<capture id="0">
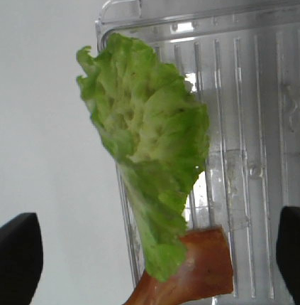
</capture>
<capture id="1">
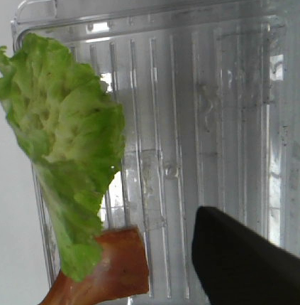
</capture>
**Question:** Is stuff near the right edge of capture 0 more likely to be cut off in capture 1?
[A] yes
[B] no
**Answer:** B

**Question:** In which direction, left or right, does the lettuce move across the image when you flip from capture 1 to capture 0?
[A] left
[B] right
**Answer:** B

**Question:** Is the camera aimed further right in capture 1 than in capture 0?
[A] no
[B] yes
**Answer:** B

